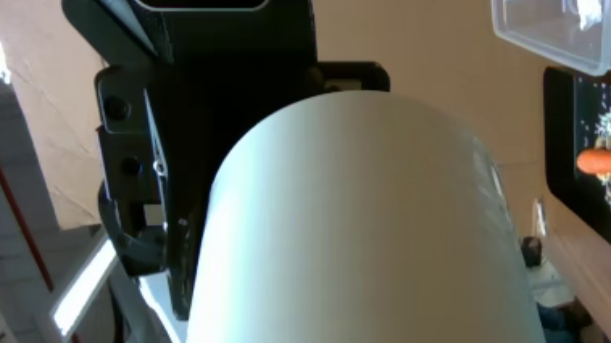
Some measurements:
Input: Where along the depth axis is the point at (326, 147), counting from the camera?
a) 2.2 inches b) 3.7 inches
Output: b) 3.7 inches
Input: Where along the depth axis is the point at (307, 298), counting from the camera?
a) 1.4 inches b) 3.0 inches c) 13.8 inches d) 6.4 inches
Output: b) 3.0 inches
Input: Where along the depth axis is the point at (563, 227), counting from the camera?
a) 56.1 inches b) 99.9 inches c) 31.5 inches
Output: c) 31.5 inches
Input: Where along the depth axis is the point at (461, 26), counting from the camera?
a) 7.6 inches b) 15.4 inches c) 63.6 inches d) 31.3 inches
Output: d) 31.3 inches
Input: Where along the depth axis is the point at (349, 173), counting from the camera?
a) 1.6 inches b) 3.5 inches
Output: b) 3.5 inches
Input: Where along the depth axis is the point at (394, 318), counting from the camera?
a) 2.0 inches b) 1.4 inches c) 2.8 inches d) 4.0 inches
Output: c) 2.8 inches
